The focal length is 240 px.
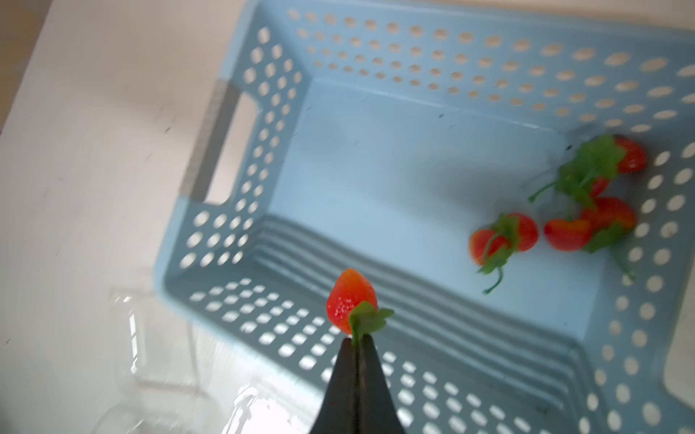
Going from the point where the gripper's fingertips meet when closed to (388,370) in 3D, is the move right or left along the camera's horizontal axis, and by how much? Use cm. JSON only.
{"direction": "right", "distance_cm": 2.7}

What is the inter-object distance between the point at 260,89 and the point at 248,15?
43 millimetres

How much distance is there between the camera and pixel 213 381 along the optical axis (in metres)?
0.235

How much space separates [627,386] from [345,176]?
0.215 m

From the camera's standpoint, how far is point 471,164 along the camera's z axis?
0.198 meters

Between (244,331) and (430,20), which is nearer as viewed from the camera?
(430,20)

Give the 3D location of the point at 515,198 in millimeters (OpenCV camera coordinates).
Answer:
(127, -11, 186)

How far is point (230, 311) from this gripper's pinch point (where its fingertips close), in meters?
0.116

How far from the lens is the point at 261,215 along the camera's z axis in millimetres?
236

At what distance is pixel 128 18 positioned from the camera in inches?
12.61

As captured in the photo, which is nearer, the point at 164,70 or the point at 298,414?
the point at 298,414

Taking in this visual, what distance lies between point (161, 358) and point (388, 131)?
31.2 cm

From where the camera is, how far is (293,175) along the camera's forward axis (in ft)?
0.788

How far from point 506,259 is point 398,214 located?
0.276 ft

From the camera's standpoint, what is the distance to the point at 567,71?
0.458ft

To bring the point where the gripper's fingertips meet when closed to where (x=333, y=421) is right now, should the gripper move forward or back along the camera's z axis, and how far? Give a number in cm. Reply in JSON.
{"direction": "back", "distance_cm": 3.6}

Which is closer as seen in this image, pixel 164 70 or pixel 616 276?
pixel 616 276

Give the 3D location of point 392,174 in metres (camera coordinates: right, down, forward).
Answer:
(0.038, -0.033, 0.215)

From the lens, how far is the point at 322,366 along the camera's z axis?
0.511ft

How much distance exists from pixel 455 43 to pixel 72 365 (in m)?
0.478

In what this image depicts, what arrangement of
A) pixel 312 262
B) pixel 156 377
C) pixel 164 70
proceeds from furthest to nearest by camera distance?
pixel 164 70 → pixel 156 377 → pixel 312 262

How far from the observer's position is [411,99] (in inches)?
8.28

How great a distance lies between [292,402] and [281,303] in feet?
0.288

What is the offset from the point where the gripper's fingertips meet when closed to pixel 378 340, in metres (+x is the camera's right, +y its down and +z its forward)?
(0.023, 0.045, 0.103)

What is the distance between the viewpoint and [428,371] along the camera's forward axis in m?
0.176

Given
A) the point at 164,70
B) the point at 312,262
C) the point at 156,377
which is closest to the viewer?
the point at 312,262

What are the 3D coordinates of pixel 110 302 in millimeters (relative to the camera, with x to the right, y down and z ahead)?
(-269, 93, 275)
